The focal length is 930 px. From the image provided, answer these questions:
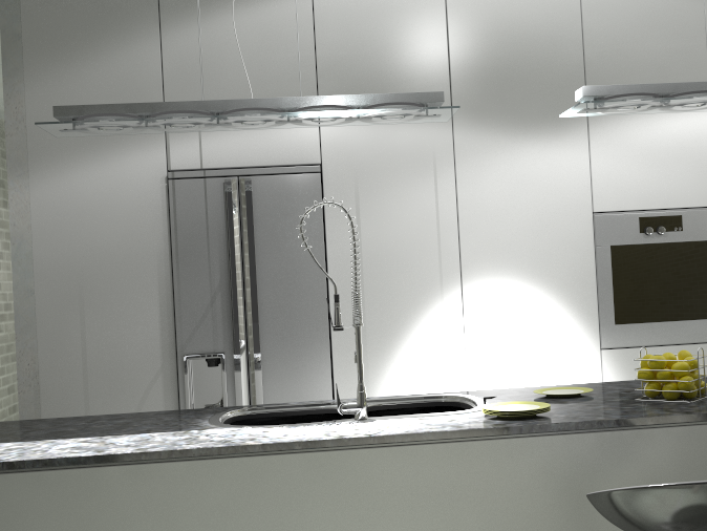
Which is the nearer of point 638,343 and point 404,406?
point 404,406

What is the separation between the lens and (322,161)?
183 inches

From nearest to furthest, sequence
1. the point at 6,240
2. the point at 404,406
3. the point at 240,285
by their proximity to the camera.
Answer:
1. the point at 404,406
2. the point at 240,285
3. the point at 6,240

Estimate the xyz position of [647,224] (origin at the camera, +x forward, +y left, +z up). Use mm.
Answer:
(4737, -1512, 213)

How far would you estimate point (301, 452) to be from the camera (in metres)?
2.73

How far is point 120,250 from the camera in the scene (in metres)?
4.59

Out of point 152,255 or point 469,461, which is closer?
point 469,461

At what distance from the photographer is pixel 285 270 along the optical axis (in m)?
4.59

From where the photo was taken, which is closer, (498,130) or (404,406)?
(404,406)

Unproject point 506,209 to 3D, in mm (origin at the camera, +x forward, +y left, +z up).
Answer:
(4701, -775, 285)

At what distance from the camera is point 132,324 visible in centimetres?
459

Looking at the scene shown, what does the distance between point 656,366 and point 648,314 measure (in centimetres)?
172

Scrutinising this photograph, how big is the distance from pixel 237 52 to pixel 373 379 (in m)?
1.76

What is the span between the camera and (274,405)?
3.54m

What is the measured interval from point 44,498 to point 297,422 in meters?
0.95

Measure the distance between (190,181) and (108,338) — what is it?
0.87 metres

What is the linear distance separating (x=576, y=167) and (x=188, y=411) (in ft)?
7.80

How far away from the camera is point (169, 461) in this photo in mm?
2716

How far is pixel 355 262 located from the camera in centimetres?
308

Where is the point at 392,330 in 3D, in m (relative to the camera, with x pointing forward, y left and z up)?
(4.66, -0.20, -0.32)

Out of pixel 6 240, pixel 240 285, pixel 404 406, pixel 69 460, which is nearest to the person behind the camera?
pixel 69 460

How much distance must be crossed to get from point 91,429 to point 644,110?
2.37m

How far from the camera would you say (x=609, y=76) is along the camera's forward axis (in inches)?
187
